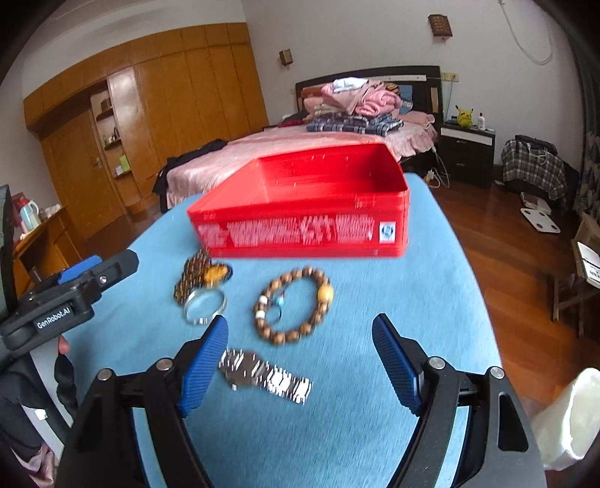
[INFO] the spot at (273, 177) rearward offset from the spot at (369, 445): 0.34 meters.
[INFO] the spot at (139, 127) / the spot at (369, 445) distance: 3.44 meters.
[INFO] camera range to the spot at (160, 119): 2.26 meters.
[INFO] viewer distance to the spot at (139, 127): 2.11 meters.
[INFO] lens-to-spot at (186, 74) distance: 2.19 meters.
